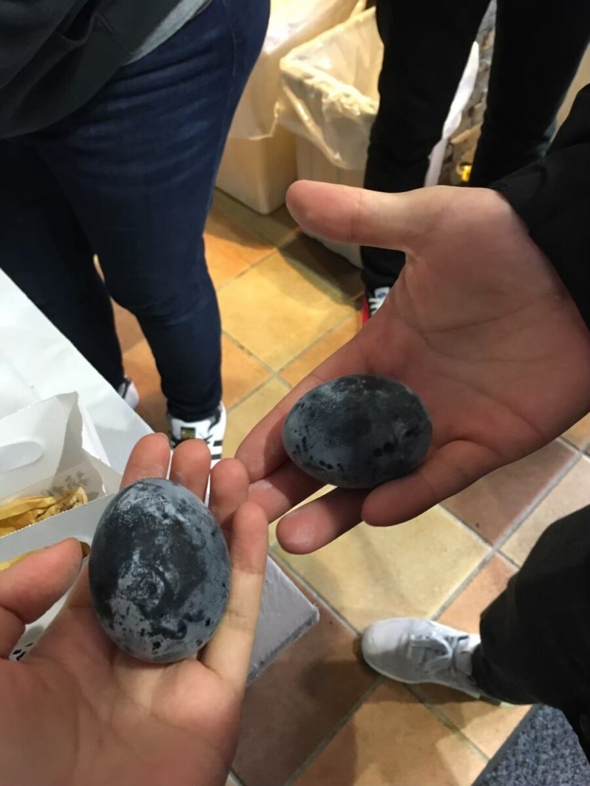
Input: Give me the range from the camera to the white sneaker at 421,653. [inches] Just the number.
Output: 71.1
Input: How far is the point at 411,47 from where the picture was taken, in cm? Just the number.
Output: 188.6
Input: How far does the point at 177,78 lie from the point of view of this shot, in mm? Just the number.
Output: 1481
